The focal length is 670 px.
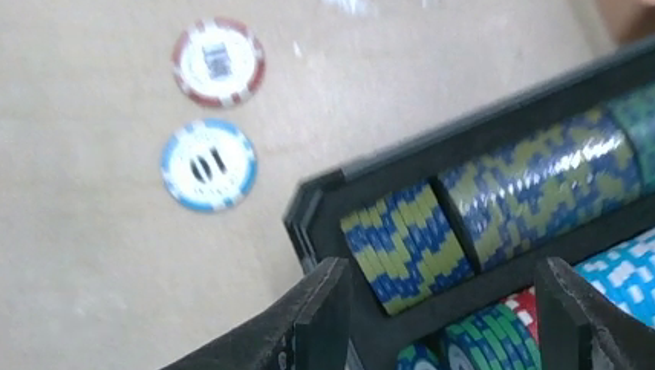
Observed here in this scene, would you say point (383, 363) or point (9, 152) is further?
point (9, 152)

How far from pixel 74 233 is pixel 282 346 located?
0.770 feet

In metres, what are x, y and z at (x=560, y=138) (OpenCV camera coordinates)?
(0.084, -0.017, 0.230)

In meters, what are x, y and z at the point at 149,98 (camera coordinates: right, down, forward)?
(-0.077, -0.038, 0.317)

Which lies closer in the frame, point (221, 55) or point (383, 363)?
point (383, 363)

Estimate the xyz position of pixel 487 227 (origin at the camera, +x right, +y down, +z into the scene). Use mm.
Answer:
(55, 14, 223)

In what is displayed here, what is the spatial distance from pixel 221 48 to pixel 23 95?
8.9cm

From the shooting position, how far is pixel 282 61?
12.41 inches

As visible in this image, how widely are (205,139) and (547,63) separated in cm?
16.0

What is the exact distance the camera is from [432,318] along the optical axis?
233 millimetres

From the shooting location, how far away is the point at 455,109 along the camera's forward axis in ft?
0.991

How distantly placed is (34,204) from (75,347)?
65 mm

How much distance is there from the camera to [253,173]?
0.303m

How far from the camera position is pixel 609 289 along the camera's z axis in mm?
212

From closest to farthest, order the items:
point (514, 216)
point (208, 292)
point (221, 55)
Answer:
point (514, 216) < point (208, 292) < point (221, 55)

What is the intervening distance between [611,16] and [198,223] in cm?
21.0

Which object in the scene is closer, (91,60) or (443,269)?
(443,269)

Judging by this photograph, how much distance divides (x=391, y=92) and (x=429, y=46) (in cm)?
2.9

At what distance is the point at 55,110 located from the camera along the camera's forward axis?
0.320 meters

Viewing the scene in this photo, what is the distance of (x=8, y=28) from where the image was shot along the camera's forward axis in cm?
33.2

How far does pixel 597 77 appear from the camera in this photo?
0.248 metres

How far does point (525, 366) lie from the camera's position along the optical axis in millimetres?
209

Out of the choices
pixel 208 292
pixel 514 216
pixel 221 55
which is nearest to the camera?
pixel 514 216
